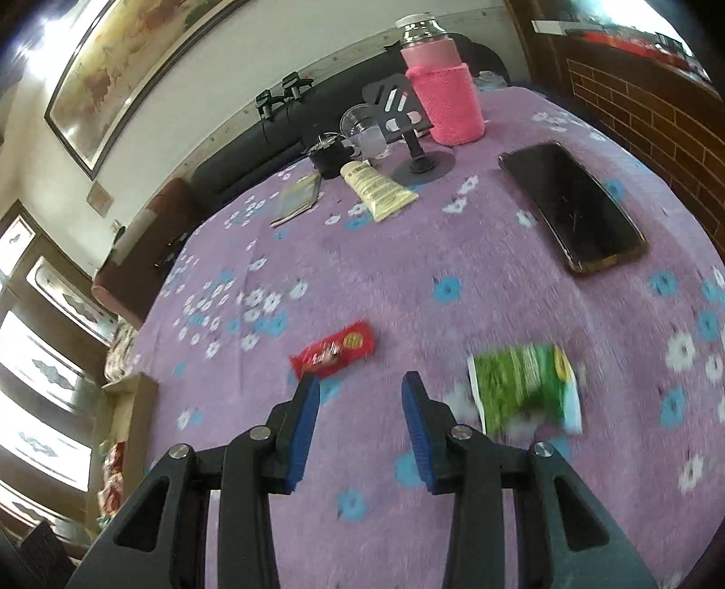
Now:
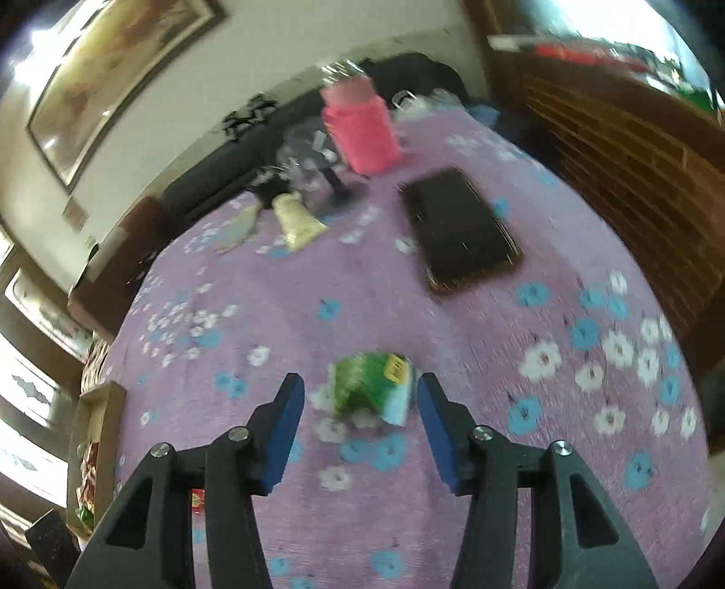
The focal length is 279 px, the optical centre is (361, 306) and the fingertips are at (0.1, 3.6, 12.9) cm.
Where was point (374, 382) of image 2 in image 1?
[551, 380]
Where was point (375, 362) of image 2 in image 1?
[544, 355]
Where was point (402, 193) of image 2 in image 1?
[503, 163]
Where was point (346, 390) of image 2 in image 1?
[524, 390]
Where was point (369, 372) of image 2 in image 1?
[546, 365]
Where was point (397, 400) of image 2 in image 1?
[569, 402]
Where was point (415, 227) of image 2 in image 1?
[533, 199]
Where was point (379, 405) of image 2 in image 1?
[561, 409]
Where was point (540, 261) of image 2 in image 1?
[663, 249]
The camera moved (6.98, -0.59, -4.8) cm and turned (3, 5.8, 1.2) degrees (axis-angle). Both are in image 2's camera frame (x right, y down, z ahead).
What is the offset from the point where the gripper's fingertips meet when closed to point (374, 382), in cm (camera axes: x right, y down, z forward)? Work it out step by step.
Same point in image 1: (551, 380)
Lens distortion: too large to triangulate
Estimated depth ≈ 15.9 cm
Right of the camera ≈ 0.7 cm
Down from the camera ≈ 4.5 cm
Offset = (right, down, depth) - fingertips = (0.7, 4.5, 15.9) - (0.1, 3.6, 12.9) = (0.6, 0.9, 3.0) cm
Would closing now pinch that exact spot? no
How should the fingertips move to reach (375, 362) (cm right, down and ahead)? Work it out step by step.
Same point in image 1: (544, 355)
Lens distortion: too large to triangulate
Estimated depth ≈ 17.0 cm
Right of the camera = (x - centre x) · depth / focal length = (375 - 361) · 17.0 / 279 = 0.9 cm
Down from the camera = (y - centre y) · depth / focal length = (362 - 306) · 17.0 / 279 = 3.4 cm
Offset = (right, down, depth) - fingertips = (0.9, 3.4, 17.0) - (0.1, 3.6, 12.9) = (0.8, -0.2, 4.1) cm
Would closing now pinch that exact spot? no
